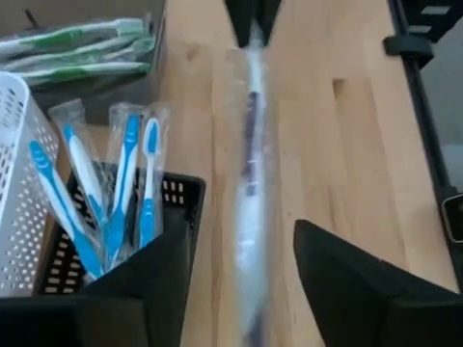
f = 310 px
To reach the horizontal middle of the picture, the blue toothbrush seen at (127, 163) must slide right.
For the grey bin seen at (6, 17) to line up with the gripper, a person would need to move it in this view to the right.
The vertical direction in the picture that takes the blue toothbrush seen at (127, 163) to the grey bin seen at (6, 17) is up.
